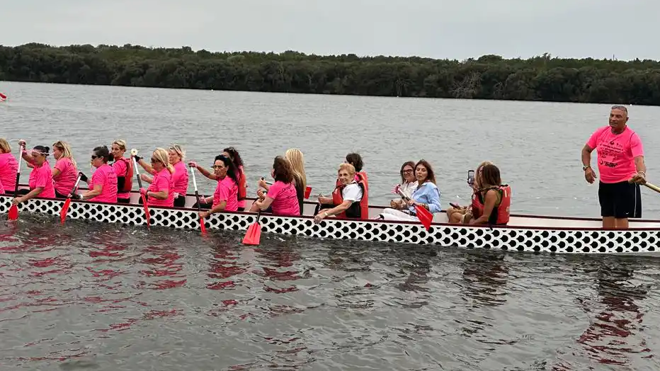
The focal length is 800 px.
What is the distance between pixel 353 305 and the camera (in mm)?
11073

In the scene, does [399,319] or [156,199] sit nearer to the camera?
[399,319]

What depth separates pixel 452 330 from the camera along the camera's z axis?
1024 cm

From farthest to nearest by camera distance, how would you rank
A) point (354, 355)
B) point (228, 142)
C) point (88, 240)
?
point (228, 142), point (88, 240), point (354, 355)

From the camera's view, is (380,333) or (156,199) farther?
(156,199)

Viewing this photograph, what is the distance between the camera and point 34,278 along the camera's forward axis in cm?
1149

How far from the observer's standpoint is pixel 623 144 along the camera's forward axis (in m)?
13.7

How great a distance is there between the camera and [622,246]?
14325mm

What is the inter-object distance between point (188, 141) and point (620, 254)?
30.8 meters

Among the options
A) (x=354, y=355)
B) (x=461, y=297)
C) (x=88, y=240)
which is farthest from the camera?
(x=88, y=240)

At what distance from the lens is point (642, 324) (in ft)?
36.0

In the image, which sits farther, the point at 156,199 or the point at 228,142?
the point at 228,142

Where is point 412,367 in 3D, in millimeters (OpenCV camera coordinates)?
(876, 1964, 8923)

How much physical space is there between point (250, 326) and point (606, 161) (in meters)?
7.13

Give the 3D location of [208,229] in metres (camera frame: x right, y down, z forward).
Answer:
(-2.33, 0.85, 15.31)

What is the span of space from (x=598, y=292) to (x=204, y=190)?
14.0m

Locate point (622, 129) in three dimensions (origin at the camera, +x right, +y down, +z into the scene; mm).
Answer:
(4751, -931, 13753)

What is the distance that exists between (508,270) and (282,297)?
13.5 feet

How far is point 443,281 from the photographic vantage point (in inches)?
496

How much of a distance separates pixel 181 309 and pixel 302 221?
476cm

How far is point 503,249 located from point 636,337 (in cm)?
422

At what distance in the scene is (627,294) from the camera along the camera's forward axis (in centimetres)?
1239

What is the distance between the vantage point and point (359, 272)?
12.9 m
